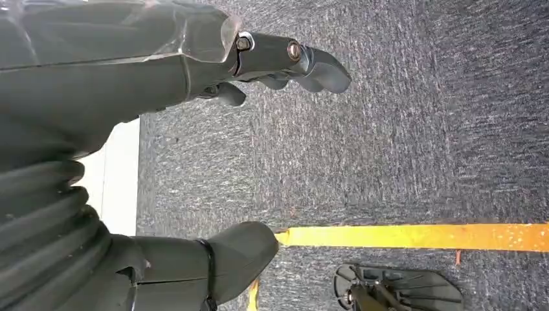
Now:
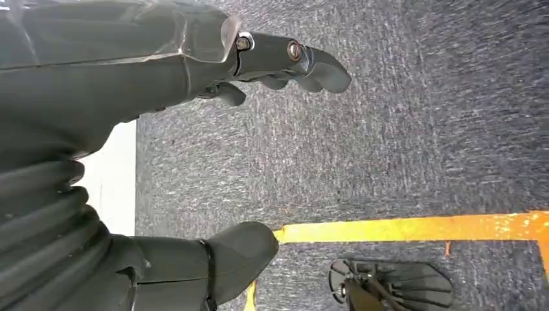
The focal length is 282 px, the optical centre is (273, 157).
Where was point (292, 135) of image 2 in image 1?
[300, 137]
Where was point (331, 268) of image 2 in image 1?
[337, 273]
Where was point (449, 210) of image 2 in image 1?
[461, 218]
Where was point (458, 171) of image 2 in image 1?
[471, 178]
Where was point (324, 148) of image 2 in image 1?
[332, 150]
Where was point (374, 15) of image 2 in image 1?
[387, 16]
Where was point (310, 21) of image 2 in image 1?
[320, 21]
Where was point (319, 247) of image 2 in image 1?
[324, 252]
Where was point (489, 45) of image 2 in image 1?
[507, 50]
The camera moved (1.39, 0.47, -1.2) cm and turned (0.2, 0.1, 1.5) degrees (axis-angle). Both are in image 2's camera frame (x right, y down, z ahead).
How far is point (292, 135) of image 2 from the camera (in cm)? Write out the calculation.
In image 1: (300, 137)
Lens distortion: small
With the camera's turn undone = (300, 137) rotated by (-0.2, -0.1, -1.5) degrees = (299, 137)
Parallax in x = 299 - 292 = 7 px, too small to triangulate
Estimated depth ≈ 69.3 cm
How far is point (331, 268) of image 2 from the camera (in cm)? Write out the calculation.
In image 1: (337, 273)
Lens distortion: small
With the camera's turn undone = (337, 273) rotated by (-0.2, -0.1, -1.5) degrees = (340, 272)
Parallax in x = 340 - 331 = 9 px, too small to triangulate
Estimated depth ≈ 59.8 cm
